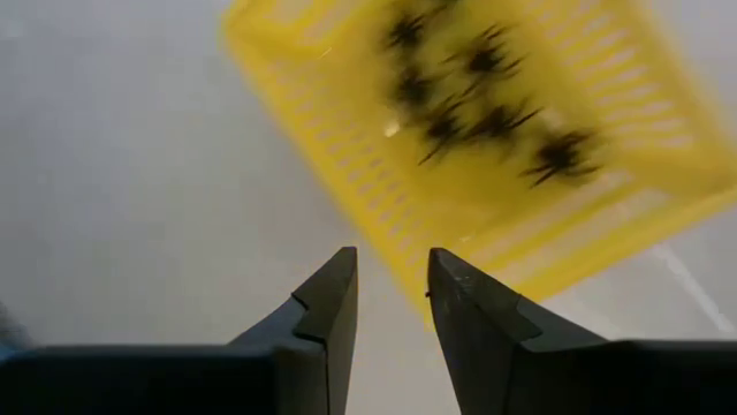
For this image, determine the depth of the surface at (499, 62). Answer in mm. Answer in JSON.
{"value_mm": 165}
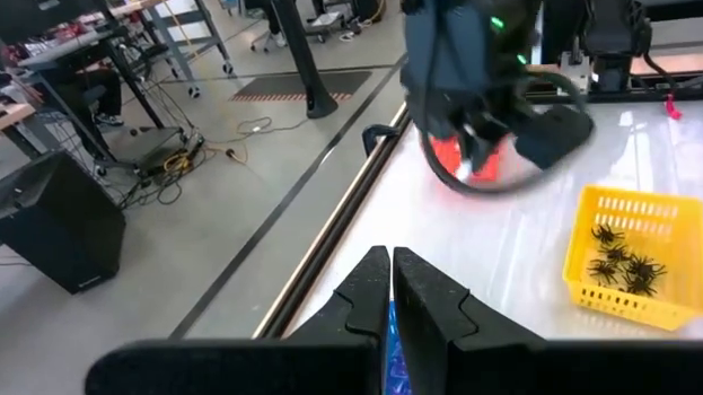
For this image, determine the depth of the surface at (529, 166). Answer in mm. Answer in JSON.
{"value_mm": 581}
